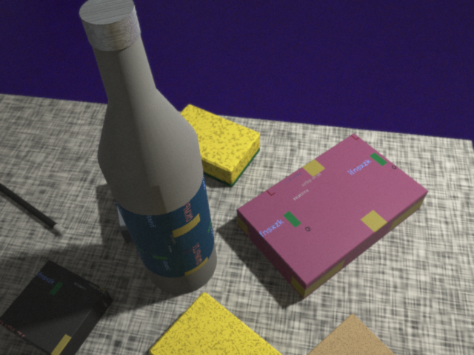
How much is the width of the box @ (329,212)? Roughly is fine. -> approx. 11 centimetres
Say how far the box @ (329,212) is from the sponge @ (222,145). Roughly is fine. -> approx. 15 centimetres
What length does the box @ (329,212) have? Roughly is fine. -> approx. 18 centimetres
